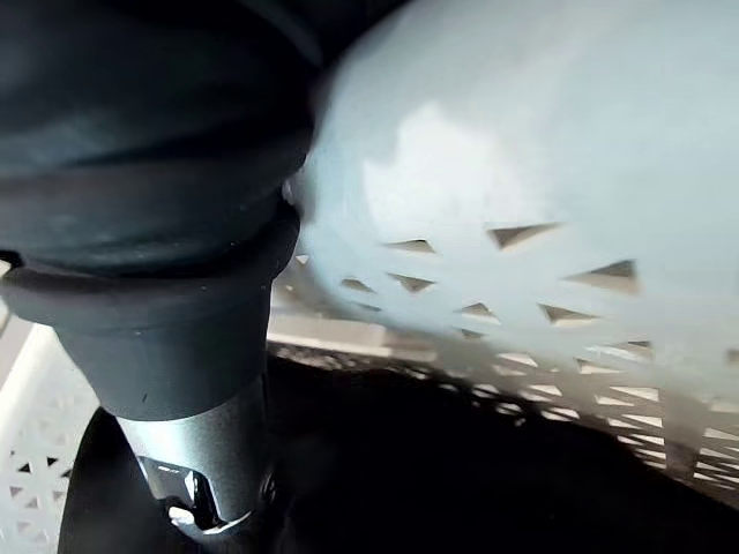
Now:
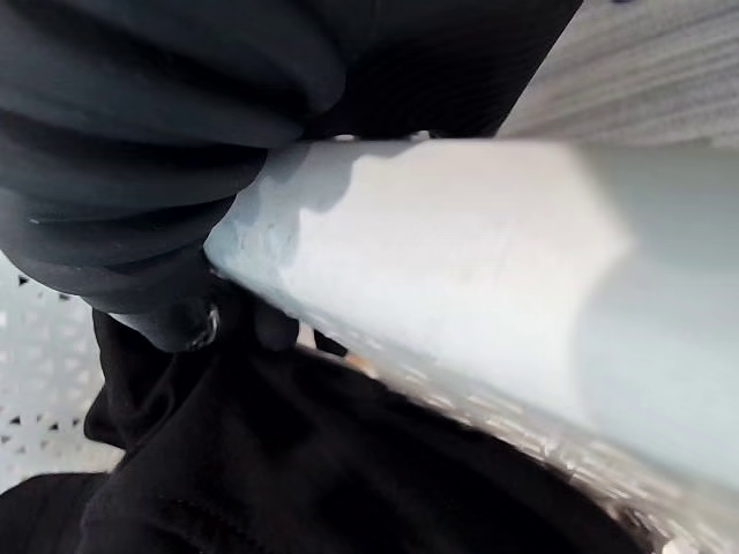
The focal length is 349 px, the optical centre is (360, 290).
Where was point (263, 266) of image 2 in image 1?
moved
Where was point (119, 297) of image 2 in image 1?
on the gripper
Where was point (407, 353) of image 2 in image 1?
moved
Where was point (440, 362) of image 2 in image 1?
moved
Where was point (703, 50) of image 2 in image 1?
out of view
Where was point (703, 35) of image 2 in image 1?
out of view
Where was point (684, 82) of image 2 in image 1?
out of view
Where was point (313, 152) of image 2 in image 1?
moved
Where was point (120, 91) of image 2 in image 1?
on the gripper
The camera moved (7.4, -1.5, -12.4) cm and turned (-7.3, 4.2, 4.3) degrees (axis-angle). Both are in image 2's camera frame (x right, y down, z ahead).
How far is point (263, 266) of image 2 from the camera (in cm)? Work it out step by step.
Same point in image 1: it moved, so can't triangulate
Depth by eye ~ 6.4 cm
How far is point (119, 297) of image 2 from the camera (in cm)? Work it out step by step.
Same point in image 1: it moves with the camera, so can't triangulate
Depth by eye ~ 6.6 cm
